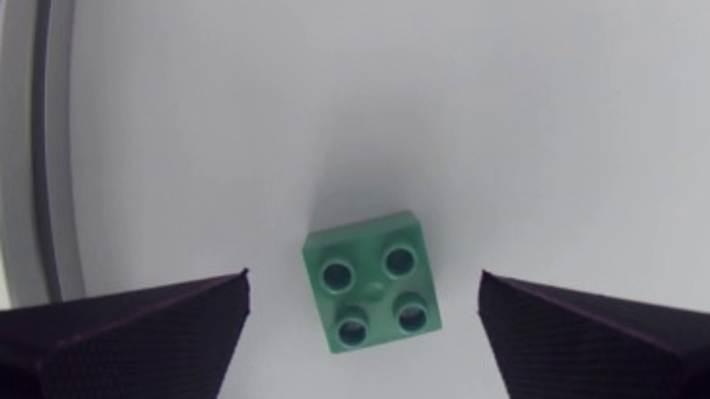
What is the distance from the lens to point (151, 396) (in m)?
0.066

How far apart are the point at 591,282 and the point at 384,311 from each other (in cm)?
7.6

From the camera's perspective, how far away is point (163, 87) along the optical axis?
124 mm

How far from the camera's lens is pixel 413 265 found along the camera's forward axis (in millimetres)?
110

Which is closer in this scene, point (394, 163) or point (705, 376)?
point (705, 376)

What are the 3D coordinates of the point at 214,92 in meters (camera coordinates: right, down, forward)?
(-0.042, -0.031, 0.125)

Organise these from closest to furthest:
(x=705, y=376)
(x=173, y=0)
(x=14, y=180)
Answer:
1. (x=705, y=376)
2. (x=14, y=180)
3. (x=173, y=0)

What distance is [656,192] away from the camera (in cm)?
13.1

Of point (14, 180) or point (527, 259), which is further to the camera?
point (527, 259)

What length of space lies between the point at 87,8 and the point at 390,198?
119 millimetres

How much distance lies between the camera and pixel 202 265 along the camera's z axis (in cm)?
13.2

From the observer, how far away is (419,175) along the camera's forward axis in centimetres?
12.9

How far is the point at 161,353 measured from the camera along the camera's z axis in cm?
7.0

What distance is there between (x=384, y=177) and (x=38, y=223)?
10.8 centimetres

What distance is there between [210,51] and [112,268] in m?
0.078

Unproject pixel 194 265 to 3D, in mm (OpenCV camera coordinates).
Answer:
(-50, 21, 132)

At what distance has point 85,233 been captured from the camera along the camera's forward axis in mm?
130

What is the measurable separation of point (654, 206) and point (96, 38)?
19.9 centimetres

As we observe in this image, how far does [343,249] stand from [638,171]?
103mm

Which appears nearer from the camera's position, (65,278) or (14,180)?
(14,180)

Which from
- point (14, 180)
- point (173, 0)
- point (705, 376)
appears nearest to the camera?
point (705, 376)

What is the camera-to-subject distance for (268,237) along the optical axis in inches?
5.15

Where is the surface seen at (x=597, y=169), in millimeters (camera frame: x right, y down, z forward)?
(79, -9, 130)
